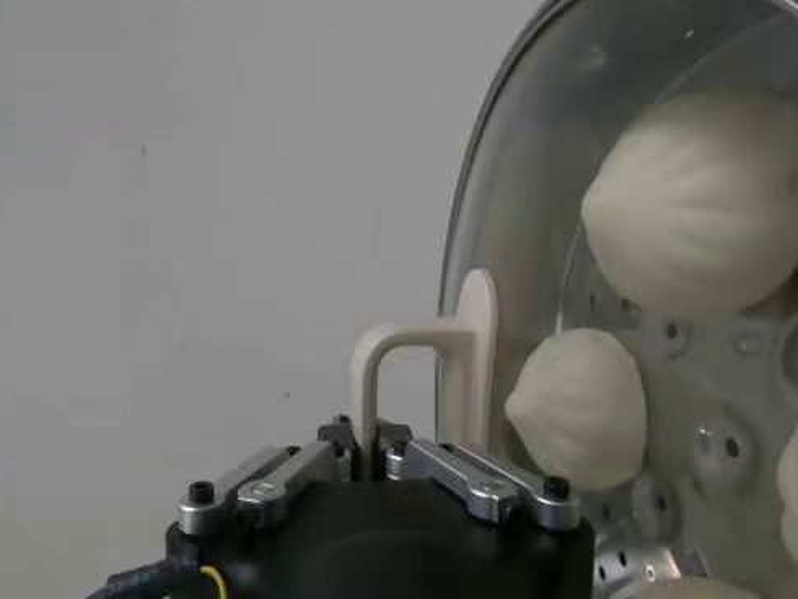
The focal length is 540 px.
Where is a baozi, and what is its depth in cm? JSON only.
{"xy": [577, 410], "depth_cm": 24.1}
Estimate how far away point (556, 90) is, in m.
0.223
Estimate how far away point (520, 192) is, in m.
0.274
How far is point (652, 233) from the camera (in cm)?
17.2
